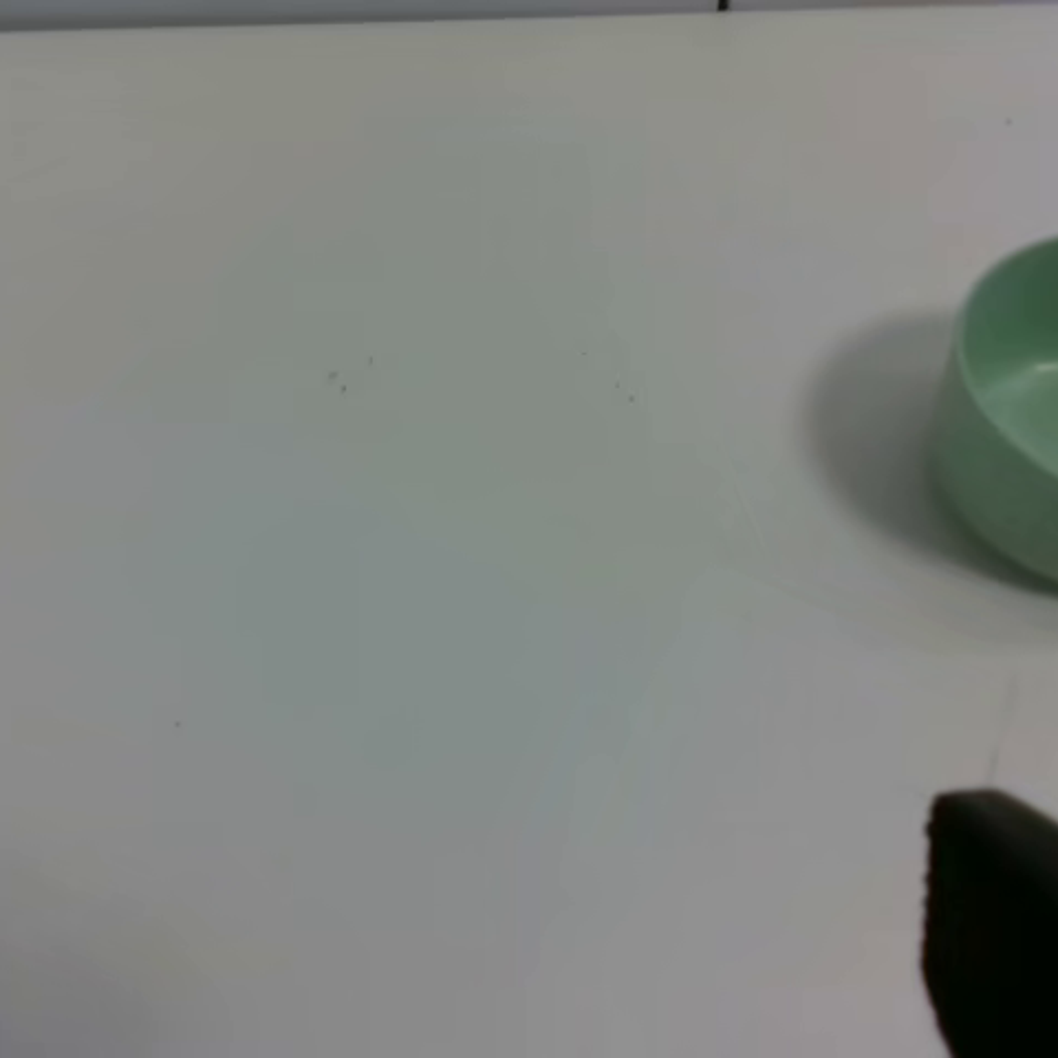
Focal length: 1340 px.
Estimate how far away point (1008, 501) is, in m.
0.395
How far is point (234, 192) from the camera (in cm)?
53.8
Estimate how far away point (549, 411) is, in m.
0.466
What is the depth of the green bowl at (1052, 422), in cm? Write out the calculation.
Actual span: about 10.6 cm
Opposite edges: (1034, 245), (1034, 576)
Span in pixels = 576 - 245 = 331 px
Distance from the camera = focal length * actual span / span in pixels = 1340 * 10.6 / 331 = 42.9 cm
